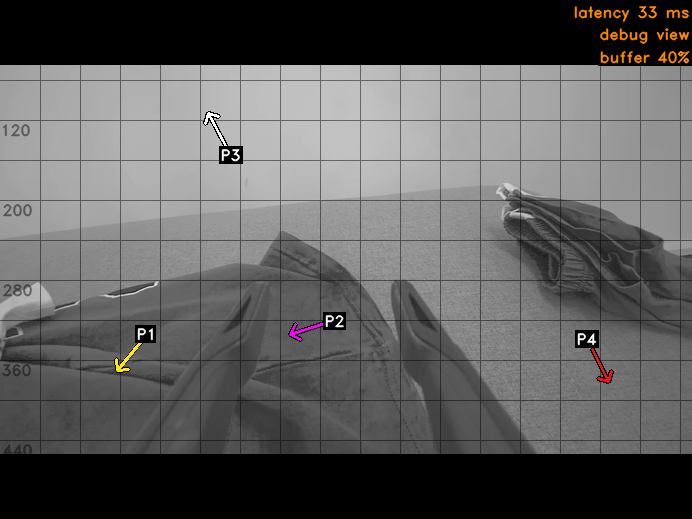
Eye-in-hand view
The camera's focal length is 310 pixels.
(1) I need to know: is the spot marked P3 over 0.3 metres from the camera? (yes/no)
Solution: yes
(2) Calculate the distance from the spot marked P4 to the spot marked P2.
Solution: They're about 0.213 metres apart.
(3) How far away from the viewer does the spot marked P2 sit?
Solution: That's 0.219 metres.
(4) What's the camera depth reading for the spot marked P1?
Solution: 0.177 metres or so.
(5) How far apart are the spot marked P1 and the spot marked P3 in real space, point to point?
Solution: Roughly 0.523 metres.
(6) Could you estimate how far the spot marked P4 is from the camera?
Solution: 0.189 metres or so.
